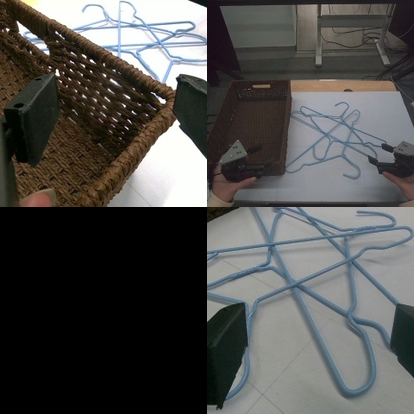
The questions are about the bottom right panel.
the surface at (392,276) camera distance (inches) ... 9
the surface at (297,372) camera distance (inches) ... 7
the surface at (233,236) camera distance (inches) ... 12
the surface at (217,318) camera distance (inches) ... 3
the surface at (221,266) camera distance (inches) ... 10
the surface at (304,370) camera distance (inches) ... 7
